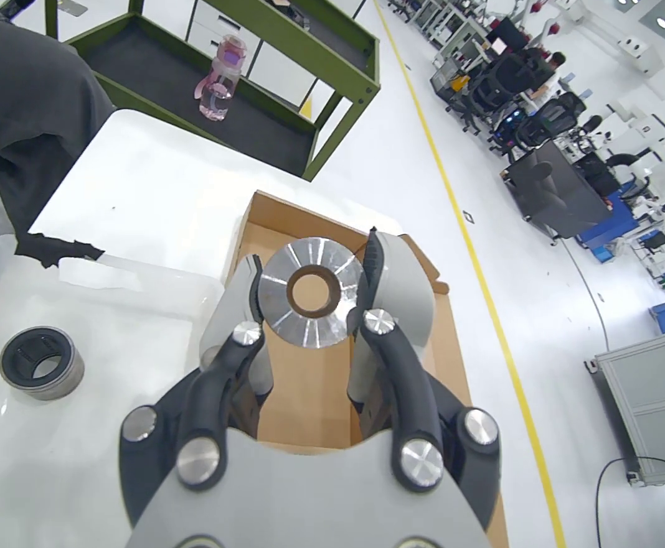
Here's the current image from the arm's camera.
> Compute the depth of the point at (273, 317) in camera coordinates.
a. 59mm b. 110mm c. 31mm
b. 110mm
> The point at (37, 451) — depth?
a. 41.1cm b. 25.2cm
b. 25.2cm
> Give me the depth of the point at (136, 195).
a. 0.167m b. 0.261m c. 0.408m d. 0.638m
c. 0.408m
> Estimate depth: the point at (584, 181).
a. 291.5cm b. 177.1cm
a. 291.5cm
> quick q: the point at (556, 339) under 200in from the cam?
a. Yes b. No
a. Yes
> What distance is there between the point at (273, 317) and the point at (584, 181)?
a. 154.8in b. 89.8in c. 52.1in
a. 154.8in
